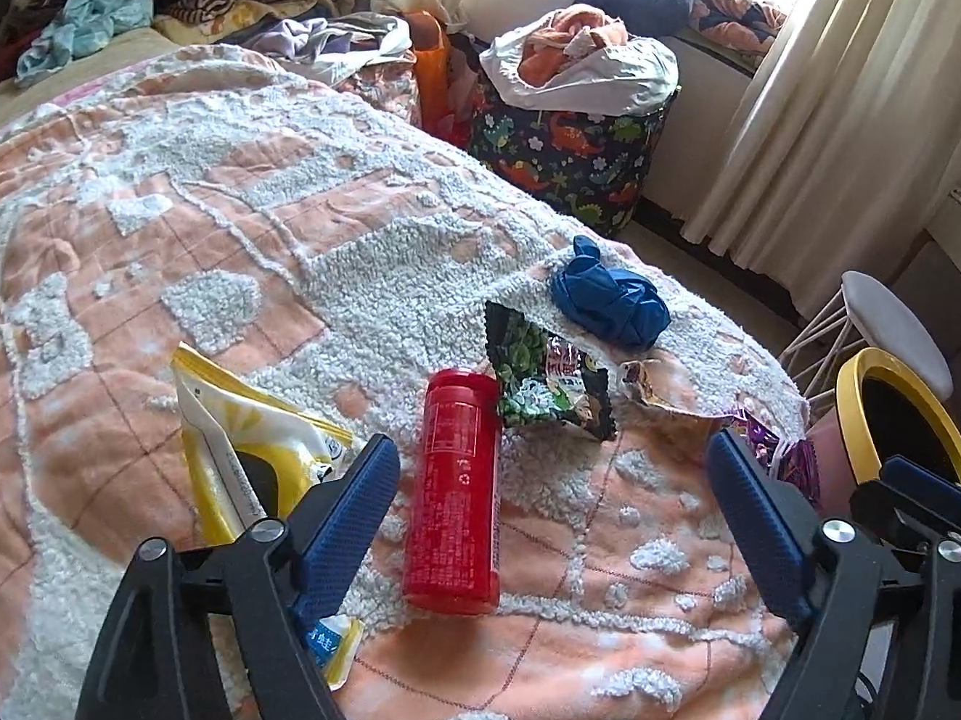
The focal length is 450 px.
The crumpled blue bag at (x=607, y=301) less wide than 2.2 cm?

No.

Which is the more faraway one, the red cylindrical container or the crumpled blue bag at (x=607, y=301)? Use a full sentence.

Comparing the crumpled blue bag at (x=607, y=301) and the red cylindrical container, the more distant object is the crumpled blue bag.

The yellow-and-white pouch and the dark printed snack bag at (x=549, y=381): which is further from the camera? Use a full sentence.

For the yellow-and-white pouch versus the dark printed snack bag at (x=549, y=381), the deeper object is the dark printed snack bag.

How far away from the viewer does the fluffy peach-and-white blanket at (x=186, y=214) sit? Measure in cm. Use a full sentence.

The fluffy peach-and-white blanket lies at roughly 20.0 cm from the camera.

